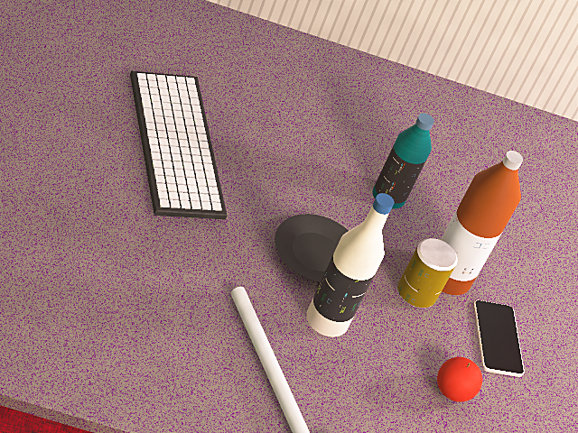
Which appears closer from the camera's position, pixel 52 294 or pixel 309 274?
pixel 52 294

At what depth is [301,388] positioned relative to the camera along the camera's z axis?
252.7 centimetres

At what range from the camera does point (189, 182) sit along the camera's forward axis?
275.2 cm

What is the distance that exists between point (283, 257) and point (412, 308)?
0.245 metres

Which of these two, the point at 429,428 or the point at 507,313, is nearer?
the point at 429,428

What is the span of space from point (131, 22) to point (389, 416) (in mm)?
984

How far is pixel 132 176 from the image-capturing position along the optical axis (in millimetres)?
2746

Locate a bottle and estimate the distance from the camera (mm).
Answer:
[349,272], 2510 mm

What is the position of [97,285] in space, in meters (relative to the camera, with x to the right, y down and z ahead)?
(-0.316, 0.114, 2.551)

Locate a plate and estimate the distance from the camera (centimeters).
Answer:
(308,244), 275.2 centimeters

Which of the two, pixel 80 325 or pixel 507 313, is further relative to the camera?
pixel 507 313

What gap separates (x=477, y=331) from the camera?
107.36 inches

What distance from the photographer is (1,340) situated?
7.934 ft

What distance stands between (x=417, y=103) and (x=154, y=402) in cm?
98.7

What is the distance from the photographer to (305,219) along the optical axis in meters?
2.780

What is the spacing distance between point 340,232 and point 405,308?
18.5 cm

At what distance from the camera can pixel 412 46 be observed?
3157 mm

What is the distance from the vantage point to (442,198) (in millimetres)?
2943

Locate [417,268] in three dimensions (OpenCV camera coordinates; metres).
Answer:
(0.222, 0.089, 2.672)
